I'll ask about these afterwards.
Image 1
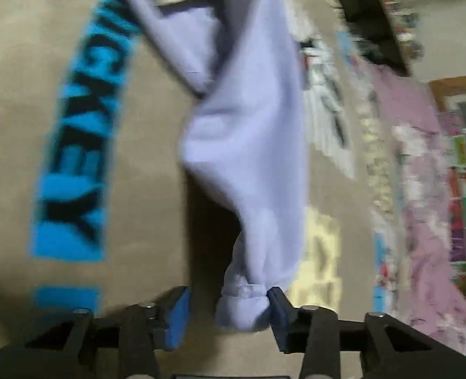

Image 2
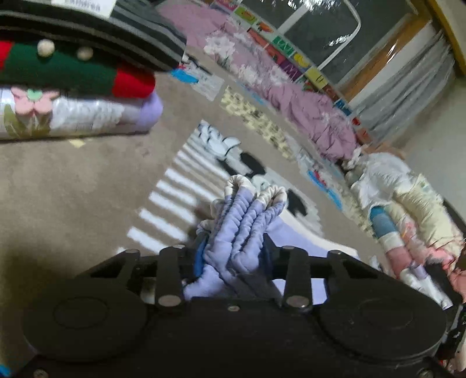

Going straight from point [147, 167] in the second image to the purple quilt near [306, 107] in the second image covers 51.4 inches.
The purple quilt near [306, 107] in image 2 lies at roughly 50.3 inches from the camera.
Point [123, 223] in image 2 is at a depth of 5.5 inches.
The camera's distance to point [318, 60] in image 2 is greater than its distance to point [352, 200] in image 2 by 13.9 inches.
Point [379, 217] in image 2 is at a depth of 34.1 inches.
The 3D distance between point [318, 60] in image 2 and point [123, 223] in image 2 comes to 65.2 inches.
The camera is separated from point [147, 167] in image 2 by 7.8 inches.
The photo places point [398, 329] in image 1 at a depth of 2.9 inches.
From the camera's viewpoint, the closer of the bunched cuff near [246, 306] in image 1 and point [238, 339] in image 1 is the bunched cuff near [246, 306] in image 1.
